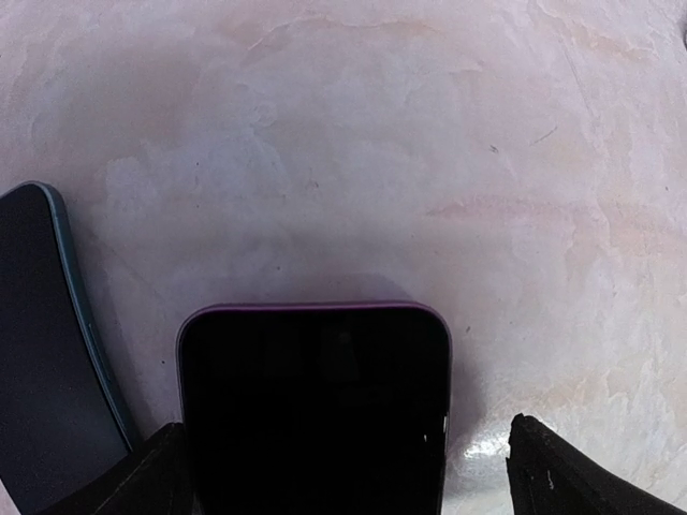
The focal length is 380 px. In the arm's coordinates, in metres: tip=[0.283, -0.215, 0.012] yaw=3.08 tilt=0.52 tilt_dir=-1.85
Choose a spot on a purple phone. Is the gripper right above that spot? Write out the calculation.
Purple phone: at (316, 405)
Where the gripper would land: (349, 445)
Gap right in the image ≈ -0.009 m
Gap up in the image ≈ 0.012 m
Image right, in the arm's axes = (cos(yaw), sin(yaw)) = (cos(3.08), sin(3.08)) = (-0.998, 0.062)
Image up, in the arm's axes = (-sin(yaw), cos(yaw)) = (-0.062, -0.998)
Move = gap right × image right + gap up × image up = -0.009 × (-0.998, 0.062) + 0.012 × (-0.062, -0.998) = (0.008, -0.013) m
Goal = tip + move = (0.283, -0.215) + (0.008, -0.013) = (0.291, -0.228) m
Length of the move = √(0.008² + (-0.013)²) = 0.015 m
Lined up (within 0.02 m)? 0.015 < 0.02, so yes
